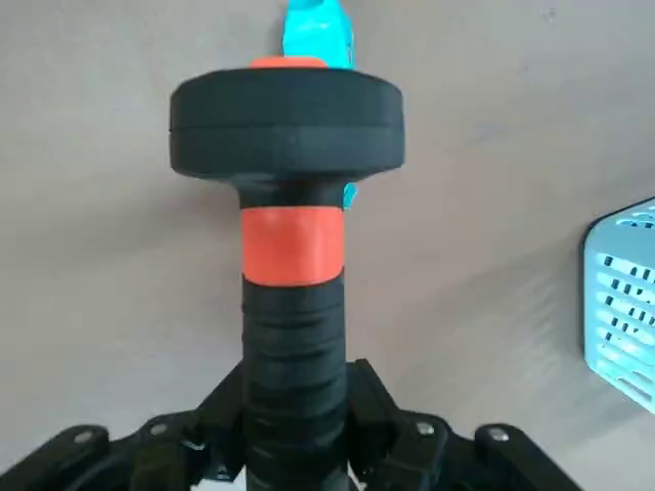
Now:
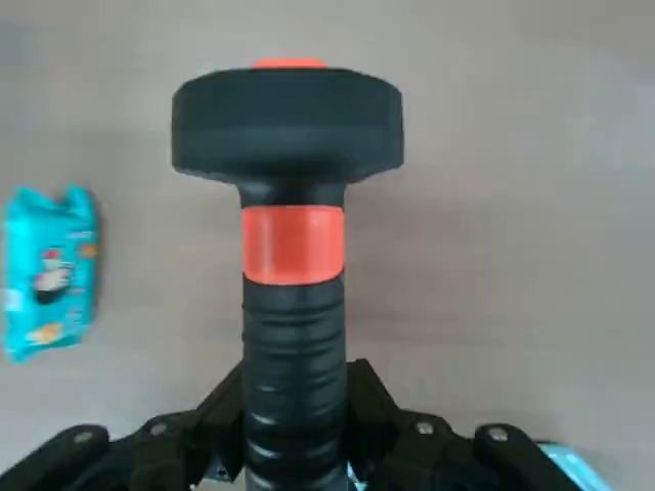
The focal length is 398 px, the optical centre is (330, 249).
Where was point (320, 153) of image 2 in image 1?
moved
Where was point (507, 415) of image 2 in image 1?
out of view
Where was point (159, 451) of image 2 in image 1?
on the gripper
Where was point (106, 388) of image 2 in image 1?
[381, 248]
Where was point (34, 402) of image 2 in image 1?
hidden
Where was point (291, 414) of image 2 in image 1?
moved
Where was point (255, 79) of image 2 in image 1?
on the gripper
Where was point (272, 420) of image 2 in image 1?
moved
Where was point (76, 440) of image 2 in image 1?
on the gripper
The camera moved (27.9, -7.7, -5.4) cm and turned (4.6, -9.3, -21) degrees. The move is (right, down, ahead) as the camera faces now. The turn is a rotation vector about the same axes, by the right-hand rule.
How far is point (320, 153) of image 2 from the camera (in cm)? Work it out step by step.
Match in image 1: it moved, so can't triangulate
Estimated depth ≈ 8.0 cm
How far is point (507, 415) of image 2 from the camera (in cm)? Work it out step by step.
Match in image 1: out of view, so can't triangulate
Estimated depth ≈ 37.9 cm
